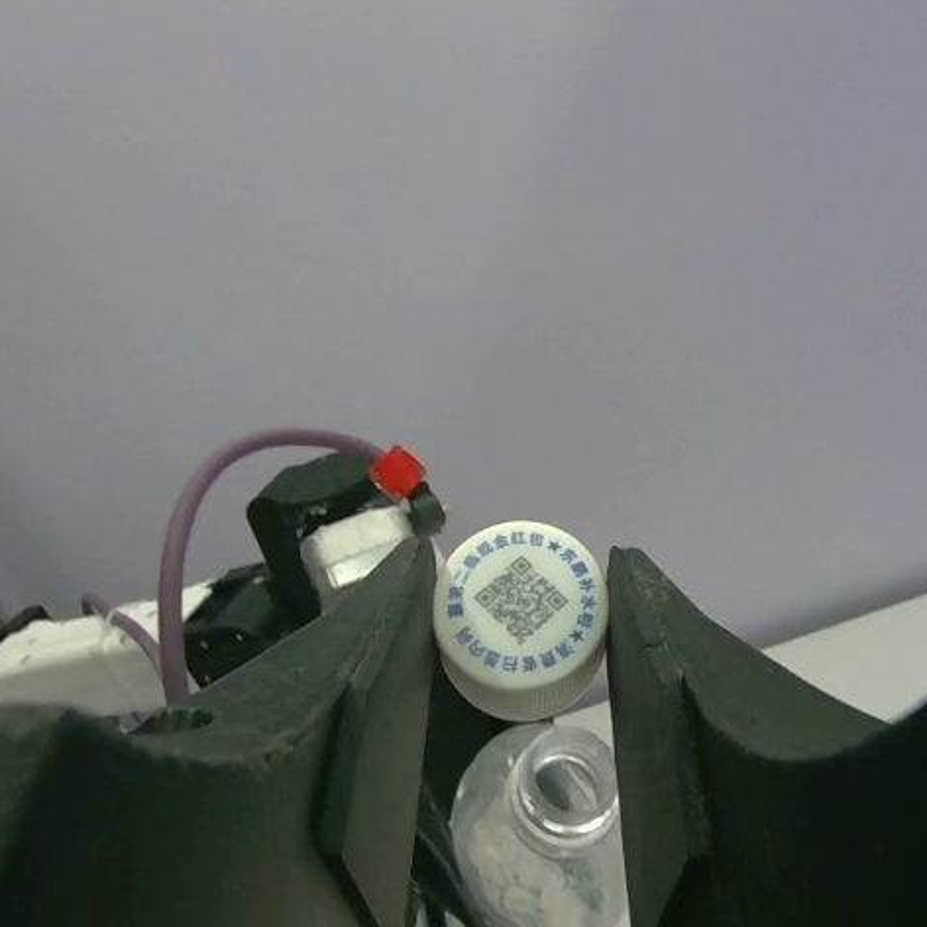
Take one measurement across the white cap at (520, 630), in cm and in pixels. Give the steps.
True size ≈ 3.4 cm
Edges: (520, 521), (520, 719)
Size in the image = 719 - 521 = 198 px
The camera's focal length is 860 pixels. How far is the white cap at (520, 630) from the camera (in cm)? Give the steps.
Depth = focal length × true size / size in the image = 860 × 3.4 / 198 = 14.8 cm
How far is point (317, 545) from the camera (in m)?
0.334
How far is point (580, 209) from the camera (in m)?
0.733
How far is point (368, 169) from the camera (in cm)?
67.7
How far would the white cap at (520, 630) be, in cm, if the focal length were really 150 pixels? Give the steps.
Depth = focal length × true size / size in the image = 150 × 3.4 / 198 = 2.6 cm
